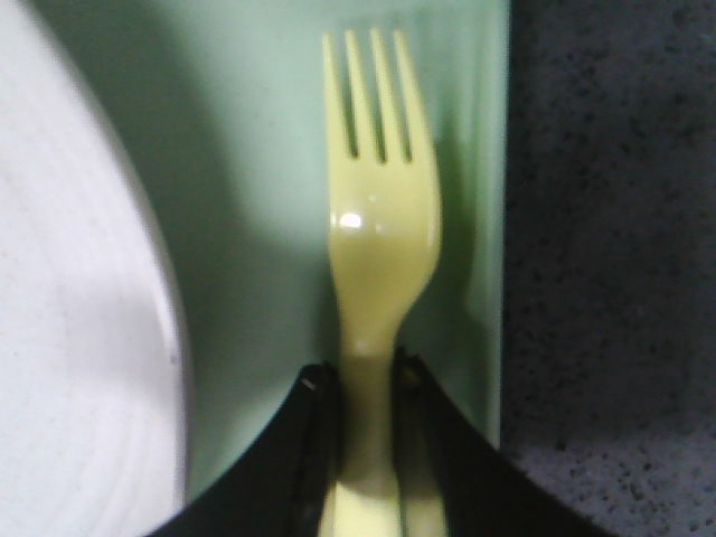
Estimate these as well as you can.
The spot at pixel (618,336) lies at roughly 5 in from the camera.
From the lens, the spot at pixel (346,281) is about 4 in away.
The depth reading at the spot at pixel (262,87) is 4 in.
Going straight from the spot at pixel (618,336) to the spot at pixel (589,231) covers 1 in.
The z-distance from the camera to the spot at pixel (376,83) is 4 in.
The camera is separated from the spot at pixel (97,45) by 4 in.
